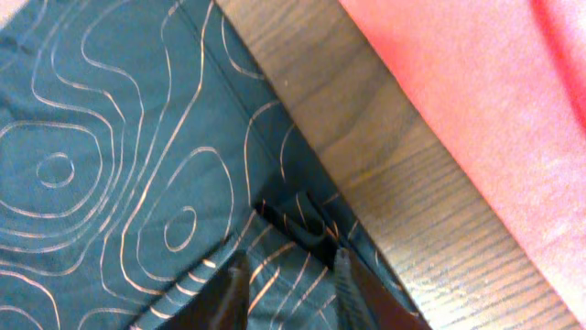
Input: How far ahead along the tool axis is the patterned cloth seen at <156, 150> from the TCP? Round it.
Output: 3 in.
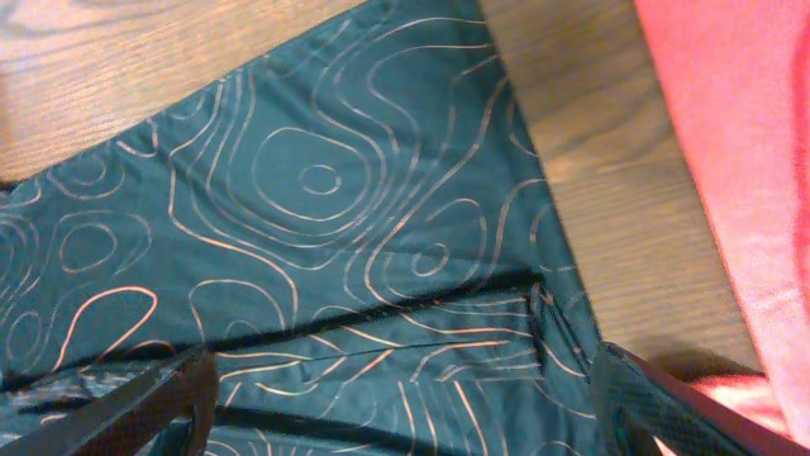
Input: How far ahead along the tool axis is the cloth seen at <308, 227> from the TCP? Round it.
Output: 7 in.
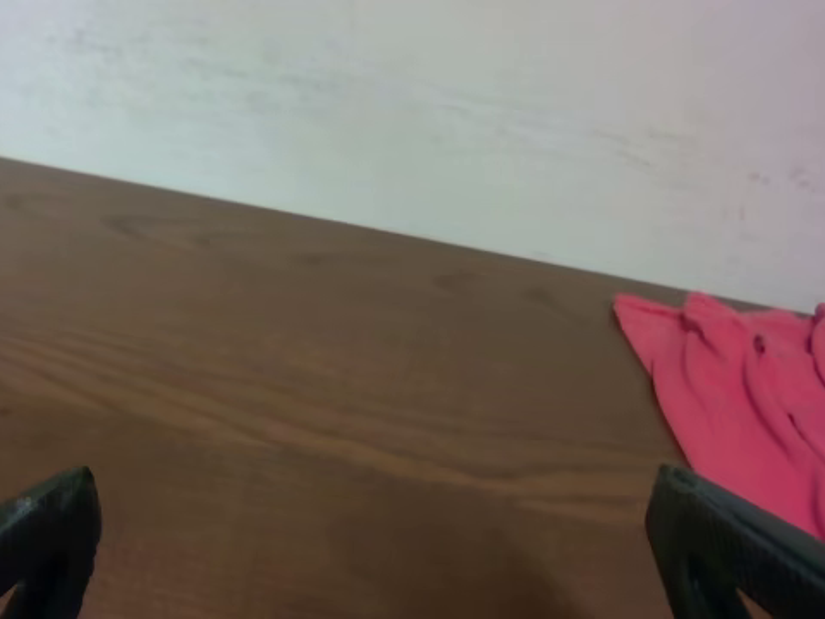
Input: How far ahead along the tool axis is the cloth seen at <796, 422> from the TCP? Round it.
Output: 10 in.
